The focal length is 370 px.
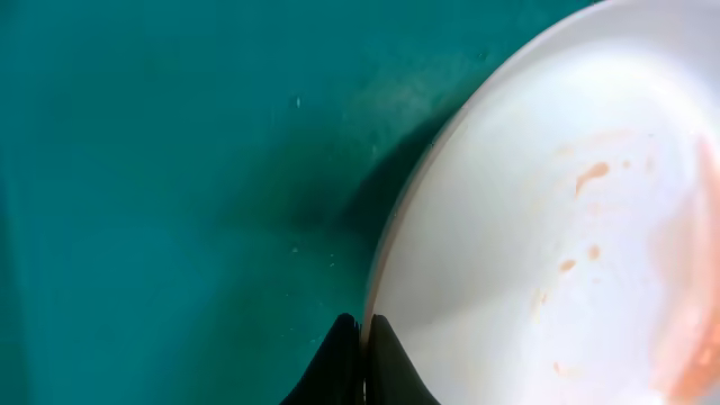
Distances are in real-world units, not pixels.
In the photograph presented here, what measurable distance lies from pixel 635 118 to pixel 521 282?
0.058m

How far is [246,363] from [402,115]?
0.410 ft

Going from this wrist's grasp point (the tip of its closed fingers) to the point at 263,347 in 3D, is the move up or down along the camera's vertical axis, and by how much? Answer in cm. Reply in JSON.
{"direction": "down", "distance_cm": 2.8}

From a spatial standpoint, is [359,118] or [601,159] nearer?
[601,159]

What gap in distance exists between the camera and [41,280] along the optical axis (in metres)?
0.152

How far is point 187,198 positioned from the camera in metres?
0.151

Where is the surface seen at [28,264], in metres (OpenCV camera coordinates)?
(-0.140, 0.026, 0.151)

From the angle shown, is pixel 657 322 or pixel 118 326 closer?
pixel 657 322

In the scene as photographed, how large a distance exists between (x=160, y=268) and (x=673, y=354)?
0.198 meters

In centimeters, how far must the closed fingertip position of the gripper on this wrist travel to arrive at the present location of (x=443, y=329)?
2.6

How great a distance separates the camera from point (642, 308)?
12.0 cm

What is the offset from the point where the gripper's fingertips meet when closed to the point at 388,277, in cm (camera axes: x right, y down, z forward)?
(0.8, -1.4, 0.2)

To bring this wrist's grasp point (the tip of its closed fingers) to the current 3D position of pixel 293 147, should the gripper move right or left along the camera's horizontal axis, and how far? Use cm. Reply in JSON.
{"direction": "left", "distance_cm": 2.7}

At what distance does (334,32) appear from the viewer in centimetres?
14.7

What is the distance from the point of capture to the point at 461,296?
103 millimetres

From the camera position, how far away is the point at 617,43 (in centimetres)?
9.6

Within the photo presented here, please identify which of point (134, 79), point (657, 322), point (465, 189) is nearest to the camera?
point (465, 189)

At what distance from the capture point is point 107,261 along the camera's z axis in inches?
5.99

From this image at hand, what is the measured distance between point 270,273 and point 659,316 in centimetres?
14.4

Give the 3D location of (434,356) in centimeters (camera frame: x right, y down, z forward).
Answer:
(2.1, 4.4, 10.5)

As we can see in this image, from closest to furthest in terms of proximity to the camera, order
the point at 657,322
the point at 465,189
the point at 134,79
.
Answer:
the point at 465,189
the point at 657,322
the point at 134,79

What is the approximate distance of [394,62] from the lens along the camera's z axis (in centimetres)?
14.8

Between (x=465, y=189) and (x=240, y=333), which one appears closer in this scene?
(x=465, y=189)

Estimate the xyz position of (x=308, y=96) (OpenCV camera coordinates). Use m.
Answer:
(-0.022, -0.044, 0.149)

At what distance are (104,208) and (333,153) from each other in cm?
9.8

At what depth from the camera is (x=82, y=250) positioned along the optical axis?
0.151 metres
